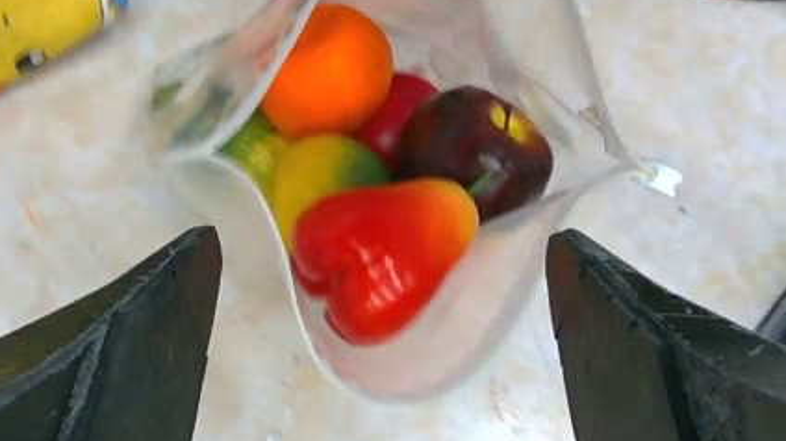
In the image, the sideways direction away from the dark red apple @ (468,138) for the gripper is left.
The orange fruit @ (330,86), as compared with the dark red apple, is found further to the left in the image.
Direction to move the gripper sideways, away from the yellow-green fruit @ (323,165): right.
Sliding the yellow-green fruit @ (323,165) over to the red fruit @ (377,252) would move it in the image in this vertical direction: down.
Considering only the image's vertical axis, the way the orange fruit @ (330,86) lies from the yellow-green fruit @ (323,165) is up.
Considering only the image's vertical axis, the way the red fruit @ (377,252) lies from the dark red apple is down.
